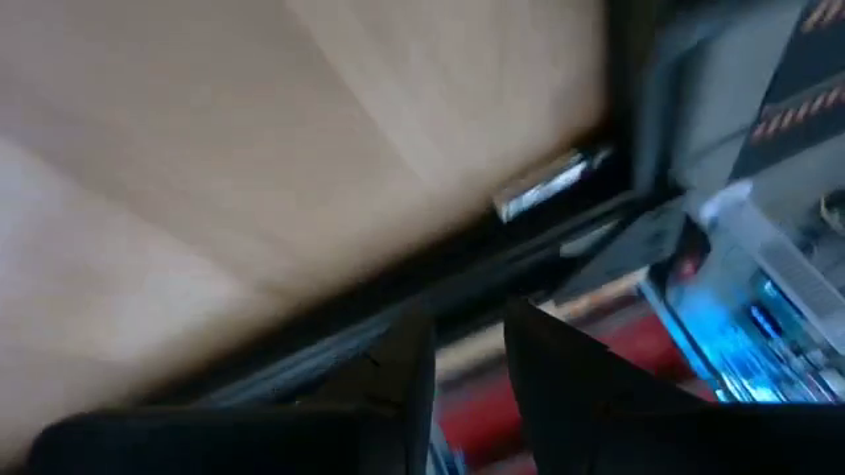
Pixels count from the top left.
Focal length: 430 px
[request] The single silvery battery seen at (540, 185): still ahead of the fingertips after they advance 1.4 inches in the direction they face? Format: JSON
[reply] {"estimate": true}
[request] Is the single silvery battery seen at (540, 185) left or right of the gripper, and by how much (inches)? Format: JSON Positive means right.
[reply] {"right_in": 1.1}
